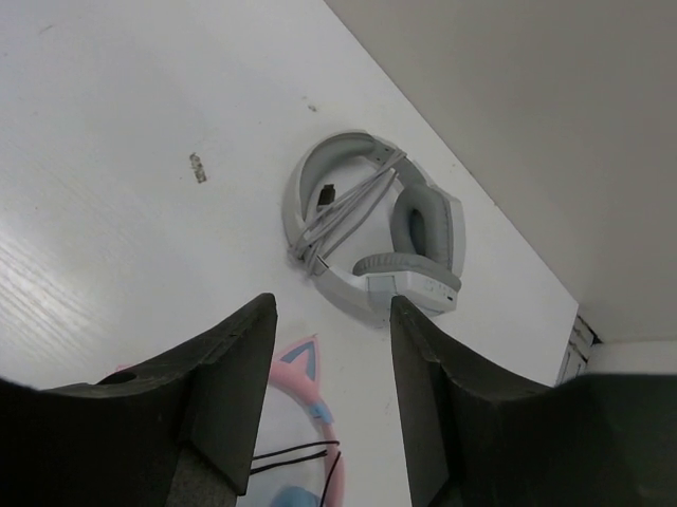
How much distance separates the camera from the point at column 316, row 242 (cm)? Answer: Roughly 40.6 centimetres
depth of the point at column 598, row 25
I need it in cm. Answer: Roughly 40.4 centimetres
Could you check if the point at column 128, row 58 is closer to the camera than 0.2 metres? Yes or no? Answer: No
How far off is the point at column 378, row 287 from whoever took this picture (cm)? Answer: Roughly 40.0 centimetres
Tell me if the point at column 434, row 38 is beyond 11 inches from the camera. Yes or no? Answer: Yes
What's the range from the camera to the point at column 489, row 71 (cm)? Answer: Roughly 49.7 centimetres
